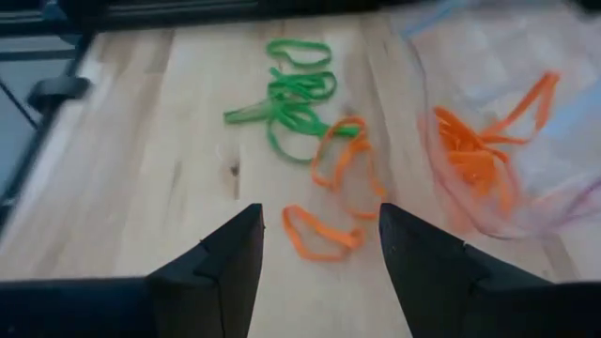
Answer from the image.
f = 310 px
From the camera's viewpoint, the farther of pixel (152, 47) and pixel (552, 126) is pixel (152, 47).
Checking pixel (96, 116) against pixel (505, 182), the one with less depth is pixel (505, 182).
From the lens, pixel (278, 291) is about 21 centimetres away.
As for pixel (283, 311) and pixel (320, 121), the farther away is pixel (320, 121).
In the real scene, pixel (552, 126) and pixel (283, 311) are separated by 28 centimetres, point to point.
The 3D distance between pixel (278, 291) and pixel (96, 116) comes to 25 centimetres.
